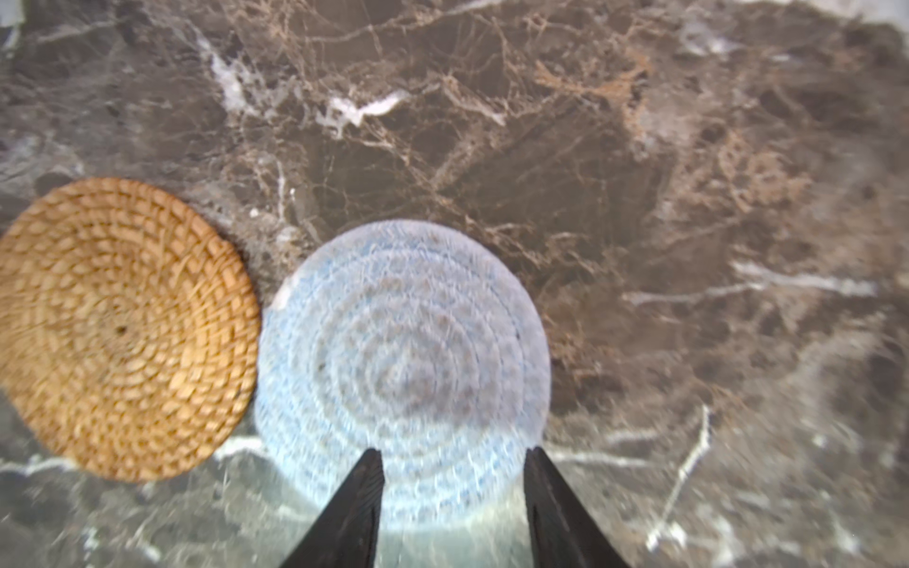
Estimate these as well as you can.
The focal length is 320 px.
Operator: Roughly how far is the light-blue woven coaster at x=405, y=351 from the rattan coaster at x=130, y=308 in the actual scene? No need to be exact.
Robot: 10 centimeters
Operator: Jaw opening for the light-blue woven coaster at x=405, y=351? No need to be exact.
Robot: 10 centimeters
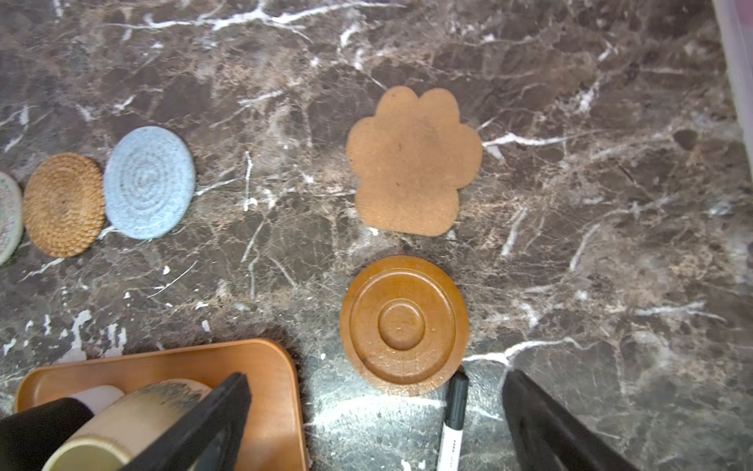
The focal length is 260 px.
Operator: Roughly how far is the brown disc coaster at x=404, y=314 from the light-blue coaster at x=150, y=174 in the actual scene? No need to be exact.
Robot: 28 centimeters
Operator: Jaw opening for the paw-shaped cork coaster at x=414, y=154? No need to be exact.
Robot: 12 centimeters
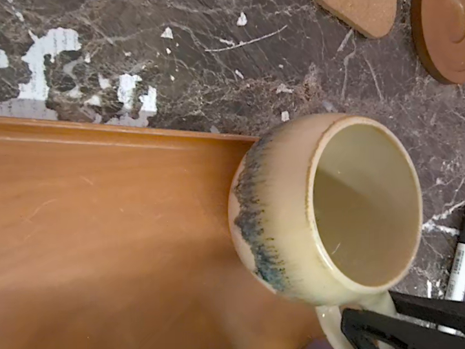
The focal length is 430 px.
Operator: Jaw opening for the white mug at x=327, y=264? No need to be exact.
Robot: 10 centimeters
